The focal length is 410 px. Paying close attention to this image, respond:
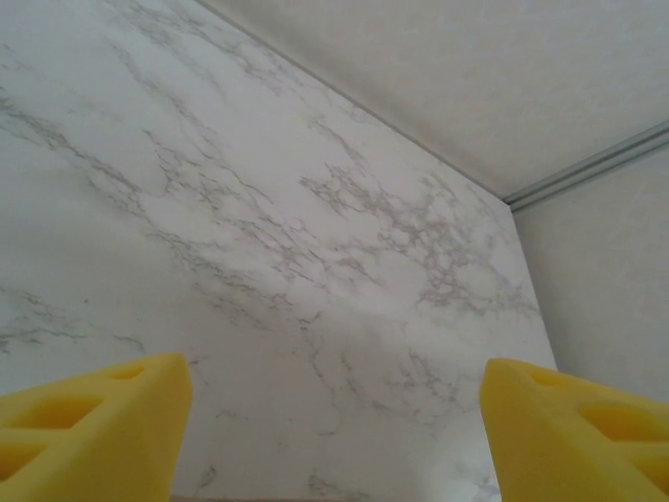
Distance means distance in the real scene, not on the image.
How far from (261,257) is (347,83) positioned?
32.3 centimetres

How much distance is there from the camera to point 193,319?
287 millimetres

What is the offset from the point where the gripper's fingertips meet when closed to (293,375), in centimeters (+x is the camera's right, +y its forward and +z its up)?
(-3.3, 23.2, -7.2)

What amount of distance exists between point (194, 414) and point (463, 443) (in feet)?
1.03

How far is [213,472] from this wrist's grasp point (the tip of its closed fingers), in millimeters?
213

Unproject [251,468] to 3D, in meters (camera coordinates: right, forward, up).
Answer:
(-0.056, 0.277, -0.149)

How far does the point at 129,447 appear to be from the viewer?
0.07 metres

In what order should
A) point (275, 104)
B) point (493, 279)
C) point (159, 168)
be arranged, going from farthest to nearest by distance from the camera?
1. point (493, 279)
2. point (275, 104)
3. point (159, 168)

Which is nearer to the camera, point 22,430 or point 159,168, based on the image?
point 22,430

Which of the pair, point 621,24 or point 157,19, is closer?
point 157,19

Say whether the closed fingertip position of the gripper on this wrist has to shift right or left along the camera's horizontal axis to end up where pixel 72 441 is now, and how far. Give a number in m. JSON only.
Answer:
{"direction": "left", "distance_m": 0.038}

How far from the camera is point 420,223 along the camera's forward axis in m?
0.56

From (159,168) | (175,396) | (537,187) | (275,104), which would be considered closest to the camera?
(175,396)

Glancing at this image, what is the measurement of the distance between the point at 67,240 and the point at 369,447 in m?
0.28

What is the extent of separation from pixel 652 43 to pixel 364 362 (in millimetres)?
563

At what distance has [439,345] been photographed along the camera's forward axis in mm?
482

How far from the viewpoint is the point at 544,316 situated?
2.560 ft

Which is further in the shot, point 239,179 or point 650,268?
point 650,268

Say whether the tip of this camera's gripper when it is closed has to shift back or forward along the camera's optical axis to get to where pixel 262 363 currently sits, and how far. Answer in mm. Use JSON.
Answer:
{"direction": "forward", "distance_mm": 218}

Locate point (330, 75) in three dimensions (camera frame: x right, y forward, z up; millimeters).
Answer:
(-3, 541, 230)

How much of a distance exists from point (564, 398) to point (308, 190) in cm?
37.1

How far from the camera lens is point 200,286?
0.30 m

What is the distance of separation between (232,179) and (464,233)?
0.41 m

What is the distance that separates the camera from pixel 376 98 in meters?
0.59

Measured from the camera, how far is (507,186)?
0.85 m

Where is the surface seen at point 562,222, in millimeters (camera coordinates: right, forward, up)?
(455, 805, 53)

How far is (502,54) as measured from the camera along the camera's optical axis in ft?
1.76
